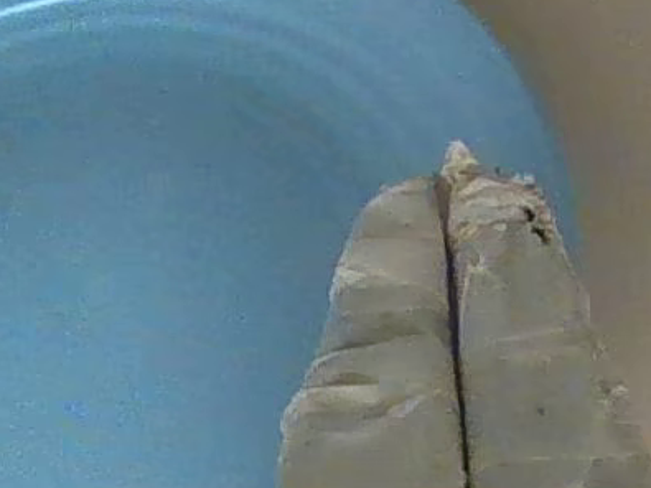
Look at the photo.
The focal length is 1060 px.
In the actual world, pixel x=2, y=241 is how far from pixel x=378, y=28? Use cm. Just the number.
Answer:
9.5
For this image, determine the depth of pixel x=2, y=241. Use cm. Just the number.
Answer:
23.5
What's the range from the camera to pixel x=590, y=206? Use cm. Just the number.
Answer:
21.8
Quick one: depth of pixel x=208, y=332? Use cm. Just the number.
Answer:
21.5
How far is pixel x=267, y=310 from where the picture was taken? Use cm. Just the number.
Answer:
21.6
If you stretched a string from pixel x=391, y=10 straight to pixel x=267, y=310, how long would it be? Use cm. Just the number.
Answer:
7.2
What depth would a depth sensor at the camera report for pixel x=378, y=28? Use cm. Just the number.
Answer:
23.4
How far does pixel x=391, y=10 lie from the point of view of this shot? Use cm. Just the number.
Answer:
23.3
